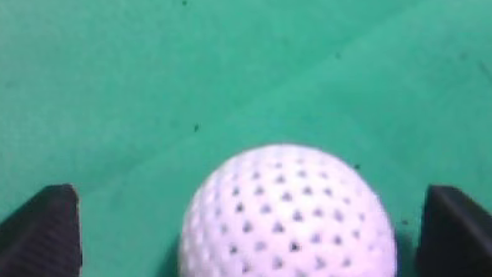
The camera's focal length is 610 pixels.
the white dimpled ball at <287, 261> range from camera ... 9.8 centimetres.
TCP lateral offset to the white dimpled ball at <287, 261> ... Right: 0.5 centimetres.
